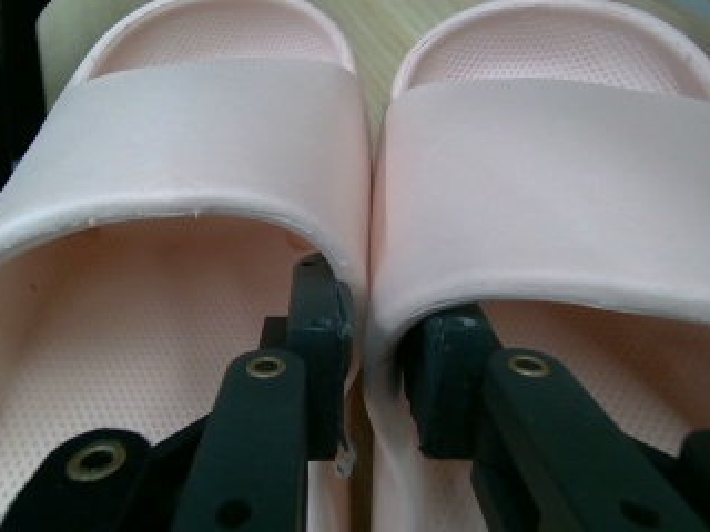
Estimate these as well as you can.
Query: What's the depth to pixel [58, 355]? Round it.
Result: 13 centimetres
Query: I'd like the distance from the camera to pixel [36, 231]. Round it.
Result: 8 centimetres
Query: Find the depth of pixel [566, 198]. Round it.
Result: 8 centimetres
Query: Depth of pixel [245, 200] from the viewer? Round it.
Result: 8 centimetres
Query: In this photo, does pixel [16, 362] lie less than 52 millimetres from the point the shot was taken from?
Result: nope
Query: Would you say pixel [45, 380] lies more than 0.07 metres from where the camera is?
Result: yep
